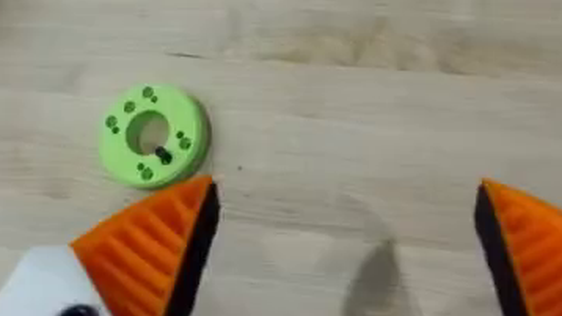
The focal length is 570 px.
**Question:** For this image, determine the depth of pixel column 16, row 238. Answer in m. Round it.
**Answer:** Estimated at 0.50 metres.

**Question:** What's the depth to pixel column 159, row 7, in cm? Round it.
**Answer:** It's 52 centimetres away.

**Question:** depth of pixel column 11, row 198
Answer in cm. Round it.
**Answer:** Depth: 51 centimetres.

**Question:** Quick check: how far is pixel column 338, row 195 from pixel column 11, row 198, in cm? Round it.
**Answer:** ~28 centimetres

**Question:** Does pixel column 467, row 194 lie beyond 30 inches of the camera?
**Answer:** nope

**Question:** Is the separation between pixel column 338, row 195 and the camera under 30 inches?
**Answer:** yep

